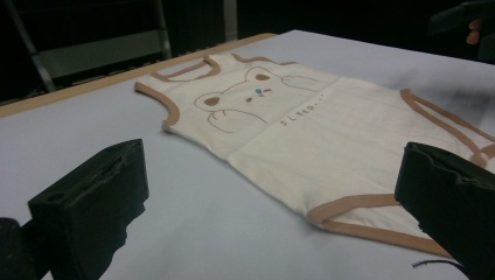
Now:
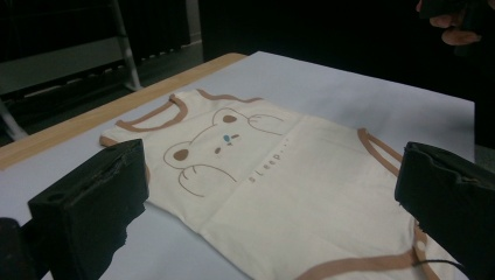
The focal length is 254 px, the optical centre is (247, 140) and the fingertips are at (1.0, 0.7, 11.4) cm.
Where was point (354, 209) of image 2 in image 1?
[396, 154]
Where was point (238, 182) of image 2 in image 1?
[269, 124]
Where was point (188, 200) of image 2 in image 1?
[216, 134]
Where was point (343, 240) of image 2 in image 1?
[383, 178]
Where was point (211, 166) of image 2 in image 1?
[242, 111]
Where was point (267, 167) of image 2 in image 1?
[300, 114]
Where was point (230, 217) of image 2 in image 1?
[259, 150]
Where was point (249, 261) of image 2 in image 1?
[277, 186]
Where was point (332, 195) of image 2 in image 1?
[370, 141]
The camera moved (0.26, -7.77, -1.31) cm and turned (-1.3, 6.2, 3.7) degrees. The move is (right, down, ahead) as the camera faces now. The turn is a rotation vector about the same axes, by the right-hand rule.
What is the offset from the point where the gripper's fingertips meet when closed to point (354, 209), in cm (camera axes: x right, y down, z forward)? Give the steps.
Match in image 1: (396, 154)
Lens distortion: small
With the camera's turn undone = (396, 154) rotated by (1.3, -6.2, -3.7) degrees = (361, 139)
Shift in y = 139 - 209 = -70 px
Pixels from centre = 139 - 140 = -1 px
Depth = (focal length * move down - pixels from centre * move ahead) / shift = (254 * (-7.77) - (-1) * (-1.31)) / (-70) = (-1973.58 - 1.31) / (-70) = -1974.89 / (-70) = 28.2 cm
Right of the camera = (x - centre x) * depth / focal length = (354 - 247) * 28.2 / 254 = 11.9 cm
Down from the camera = (y - centre y) * depth / focal length = (209 - 140) * 28.2 / 254 = 7.7 cm
Offset = (right, down, depth) - fingertips = (11.9, 7.7, 28.2) - (1.0, 0.7, 11.4) = (10.9, 7.0, 16.8) cm
Between the fingers? no
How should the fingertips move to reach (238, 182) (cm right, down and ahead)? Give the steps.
Match in image 1: (269, 124)
Lens distortion: small
With the camera's turn undone = (269, 124) rotated by (1.3, -6.2, -3.7) degrees = (240, 118)
Shift in y = 118 - 182 = -64 px
Pixels from centre = 118 - 140 = -22 px
Depth = (focal length * move down - pixels from centre * move ahead) / shift = (254 * (-7.77) - (-22) * (-1.31)) / (-64) = (-1973.58 - 28.82) / (-64) = -2002.4 / (-64) = 31.3 cm
Right of the camera = (x - centre x) * depth / focal length = (238 - 247) * 31.3 / 254 = -1.1 cm
Down from the camera = (y - centre y) * depth / focal length = (182 - 140) * 31.3 / 254 = 5.2 cm
Offset = (right, down, depth) - fingertips = (-1.1, 5.2, 31.3) - (1.0, 0.7, 11.4) = (-2.1, 4.5, 19.9) cm
Between the fingers? no
